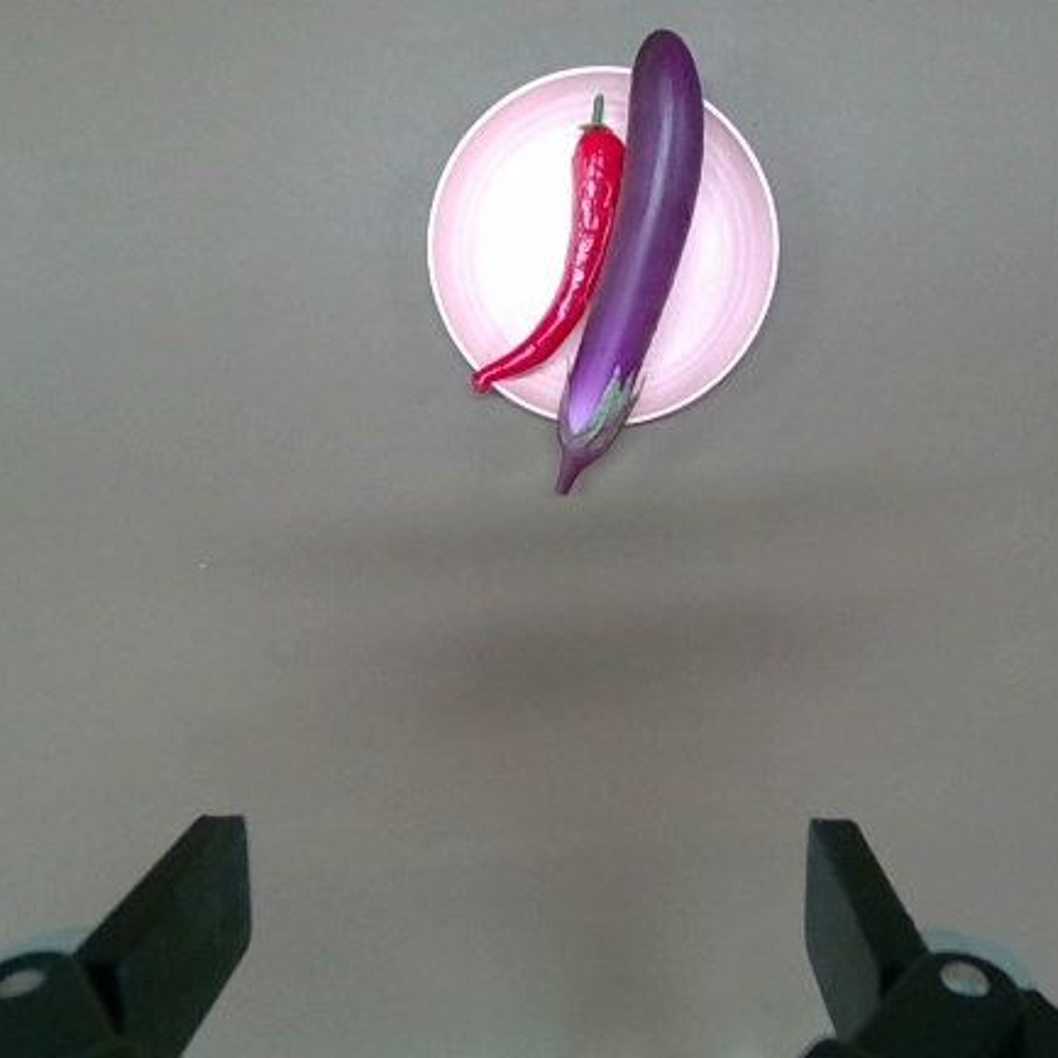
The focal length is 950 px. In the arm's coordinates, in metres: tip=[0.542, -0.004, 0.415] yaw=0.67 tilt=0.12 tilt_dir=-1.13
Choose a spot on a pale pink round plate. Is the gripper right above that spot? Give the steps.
Pale pink round plate: at (472, 230)
Where the gripper would land: (592, 454)
Gap right in the picture ~ -0.067 m
Gap up in the picture ~ 0.125 m
Picture right, in the arm's axes = (cos(yaw), sin(yaw)) = (cos(0.67), sin(0.67)) = (0.784, 0.621)
Picture up, in the arm's axes = (-sin(yaw), cos(yaw)) = (-0.621, 0.784)
Move = gap right * picture right + gap up * picture up = -0.067 * (0.784, 0.621) + 0.125 * (-0.621, 0.784) = (-0.130, 0.056) m
Goal = tip + move = (0.542, -0.004) + (-0.130, 0.056) = (0.412, 0.052) m
Length of the move = sqrt((-0.130)**2 + 0.056**2) = 0.142 m
Lined up (within 0.02 m)? 0.142 >= 0.02, so no
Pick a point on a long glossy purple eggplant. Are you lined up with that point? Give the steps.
Long glossy purple eggplant: at (629, 213)
Where the gripper would land: (592, 454)
Gap right in the picture ~ 0.022 m
Gap up in the picture ~ 0.128 m
Picture right, in the arm's axes = (cos(yaw), sin(yaw)) = (cos(0.67), sin(0.67)) = (0.784, 0.621)
Picture up, in the arm's axes = (-sin(yaw), cos(yaw)) = (-0.621, 0.784)
Move = gap right * picture right + gap up * picture up = 0.022 * (0.784, 0.621) + 0.128 * (-0.621, 0.784) = (-0.062, 0.114) m
Goal = tip + move = (0.542, -0.004) + (-0.062, 0.114) = (0.480, 0.110) m
Length of the move = sqrt((-0.062)**2 + 0.114**2) = 0.130 m
Lined up (within 0.02 m)? 0.130 >= 0.02, so no
